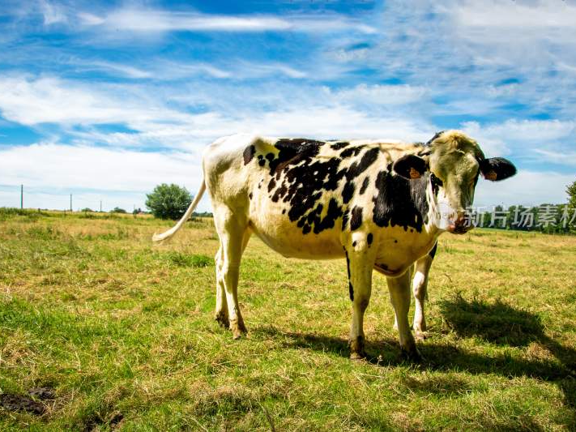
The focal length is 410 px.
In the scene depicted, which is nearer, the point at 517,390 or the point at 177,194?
the point at 517,390

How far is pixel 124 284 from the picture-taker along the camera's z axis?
8.13 metres

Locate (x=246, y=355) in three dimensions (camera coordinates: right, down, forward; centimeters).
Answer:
(-48, 161, 474)

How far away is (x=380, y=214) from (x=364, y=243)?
376mm

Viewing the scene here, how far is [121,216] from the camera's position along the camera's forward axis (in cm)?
4674

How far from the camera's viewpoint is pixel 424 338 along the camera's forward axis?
5815 mm

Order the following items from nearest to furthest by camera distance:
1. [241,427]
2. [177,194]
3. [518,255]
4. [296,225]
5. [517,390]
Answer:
[241,427] → [517,390] → [296,225] → [518,255] → [177,194]

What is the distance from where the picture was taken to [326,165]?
5.25m

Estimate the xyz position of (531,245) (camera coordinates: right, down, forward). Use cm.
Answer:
(1209, 148, 2035)

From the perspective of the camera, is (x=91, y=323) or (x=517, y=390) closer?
(x=517, y=390)

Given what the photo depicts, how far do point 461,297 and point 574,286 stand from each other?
9.26ft

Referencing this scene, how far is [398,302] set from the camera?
16.5 ft

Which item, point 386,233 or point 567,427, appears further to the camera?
point 386,233

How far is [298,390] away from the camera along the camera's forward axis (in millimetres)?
3820

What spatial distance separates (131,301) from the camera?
22.9 feet

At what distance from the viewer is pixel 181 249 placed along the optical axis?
13.5 meters

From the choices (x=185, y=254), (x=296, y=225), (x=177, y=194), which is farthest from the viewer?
(x=177, y=194)

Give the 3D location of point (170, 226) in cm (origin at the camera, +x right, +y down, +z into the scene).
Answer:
(-824, 74, 2887)

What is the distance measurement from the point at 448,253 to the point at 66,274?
1184 cm

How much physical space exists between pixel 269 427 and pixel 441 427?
4.64ft

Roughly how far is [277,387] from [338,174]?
258 centimetres

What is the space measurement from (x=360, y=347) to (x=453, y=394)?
1.13 meters

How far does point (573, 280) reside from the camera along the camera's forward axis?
9.22 meters
